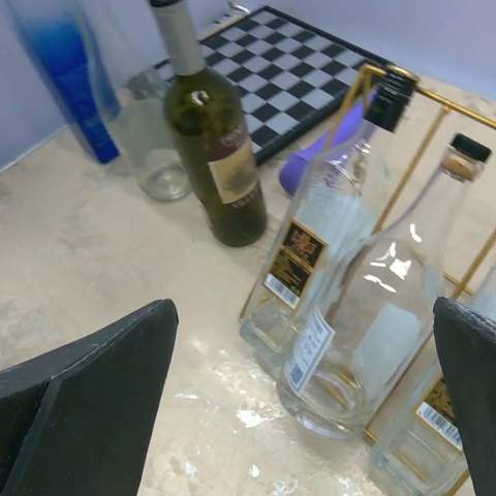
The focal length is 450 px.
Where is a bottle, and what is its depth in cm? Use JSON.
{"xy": [366, 331], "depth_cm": 33.1}
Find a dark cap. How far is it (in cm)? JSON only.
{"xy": [463, 144], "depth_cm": 30.4}
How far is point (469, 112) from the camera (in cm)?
33.7
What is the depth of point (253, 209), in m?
0.504
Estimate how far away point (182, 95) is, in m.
0.387
